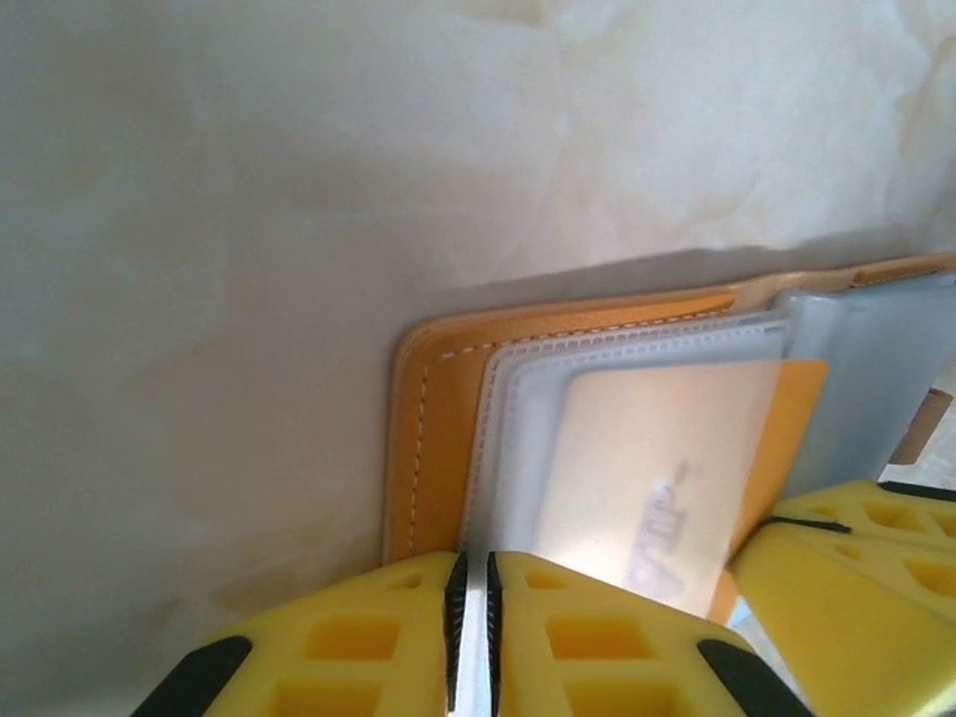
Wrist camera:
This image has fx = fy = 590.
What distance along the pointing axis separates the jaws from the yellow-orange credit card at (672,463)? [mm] about 20 mm
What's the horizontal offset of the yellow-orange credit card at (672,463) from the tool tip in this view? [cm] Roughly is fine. right by 4 cm
